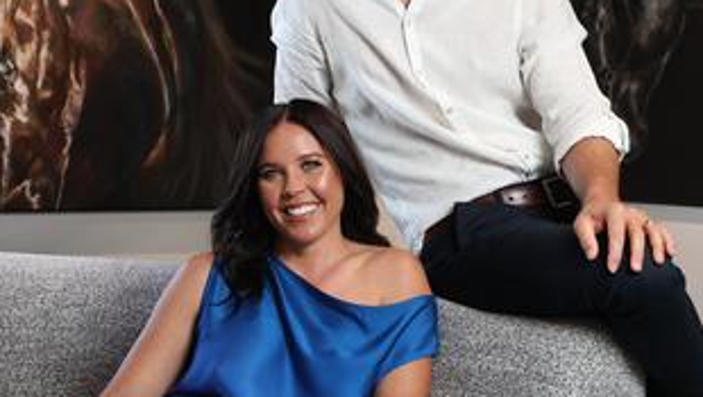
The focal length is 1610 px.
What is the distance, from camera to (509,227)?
9.12 ft

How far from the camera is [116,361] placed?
3160 millimetres

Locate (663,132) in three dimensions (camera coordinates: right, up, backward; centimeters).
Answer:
(141, 30, -727)

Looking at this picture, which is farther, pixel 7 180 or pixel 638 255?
pixel 7 180

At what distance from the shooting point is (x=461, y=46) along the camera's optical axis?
3.02 meters

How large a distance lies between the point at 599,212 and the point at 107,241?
5.07m

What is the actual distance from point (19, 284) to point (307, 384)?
31.2 inches

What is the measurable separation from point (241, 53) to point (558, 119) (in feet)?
16.6

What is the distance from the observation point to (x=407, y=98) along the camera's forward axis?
304cm

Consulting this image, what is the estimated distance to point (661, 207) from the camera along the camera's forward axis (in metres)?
7.40

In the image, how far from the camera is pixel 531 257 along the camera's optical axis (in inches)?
105

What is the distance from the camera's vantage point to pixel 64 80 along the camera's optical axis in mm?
7193

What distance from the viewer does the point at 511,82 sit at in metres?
3.04

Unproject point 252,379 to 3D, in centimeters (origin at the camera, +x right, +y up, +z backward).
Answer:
(-17, -31, -274)

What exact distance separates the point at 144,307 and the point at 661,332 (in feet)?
3.54

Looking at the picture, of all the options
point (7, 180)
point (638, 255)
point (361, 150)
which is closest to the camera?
point (638, 255)

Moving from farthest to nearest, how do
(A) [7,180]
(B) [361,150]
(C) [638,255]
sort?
(A) [7,180], (B) [361,150], (C) [638,255]

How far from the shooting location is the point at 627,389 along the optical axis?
266cm

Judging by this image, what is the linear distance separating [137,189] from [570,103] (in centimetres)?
479

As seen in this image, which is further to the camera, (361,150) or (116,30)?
(116,30)

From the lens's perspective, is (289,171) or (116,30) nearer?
(289,171)

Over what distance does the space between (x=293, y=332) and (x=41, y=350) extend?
0.68m

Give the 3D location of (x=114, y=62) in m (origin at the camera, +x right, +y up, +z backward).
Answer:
(-1.08, 0.62, -7.38)
